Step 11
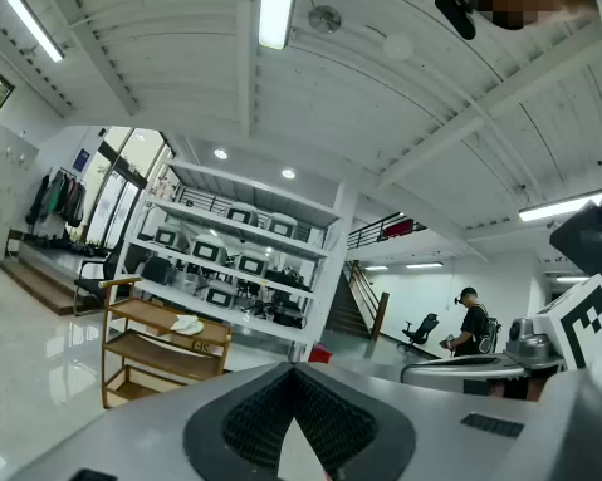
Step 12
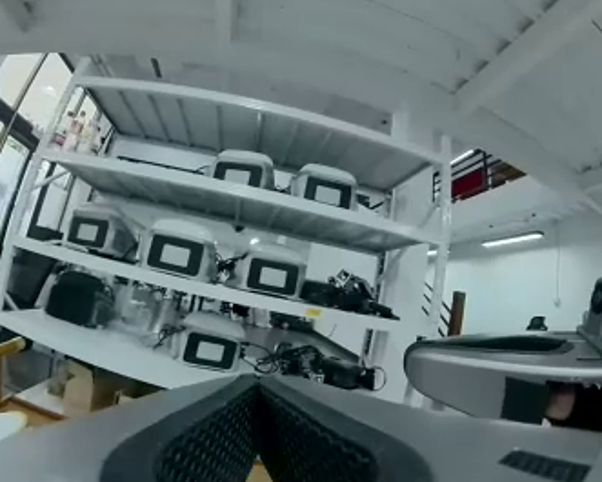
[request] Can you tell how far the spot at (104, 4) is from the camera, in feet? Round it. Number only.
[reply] 4
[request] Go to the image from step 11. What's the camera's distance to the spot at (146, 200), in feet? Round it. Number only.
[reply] 5
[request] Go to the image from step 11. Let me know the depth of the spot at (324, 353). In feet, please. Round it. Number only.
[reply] 5
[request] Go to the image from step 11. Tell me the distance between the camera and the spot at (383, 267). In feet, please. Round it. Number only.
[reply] 20
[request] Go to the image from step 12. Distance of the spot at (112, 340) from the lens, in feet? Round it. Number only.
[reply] 3
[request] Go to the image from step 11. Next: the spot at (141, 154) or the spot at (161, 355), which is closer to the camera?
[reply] spot at (161, 355)
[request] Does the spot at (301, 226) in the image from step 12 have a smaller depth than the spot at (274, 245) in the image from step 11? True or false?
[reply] true
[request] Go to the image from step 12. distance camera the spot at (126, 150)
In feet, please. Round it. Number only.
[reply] 5
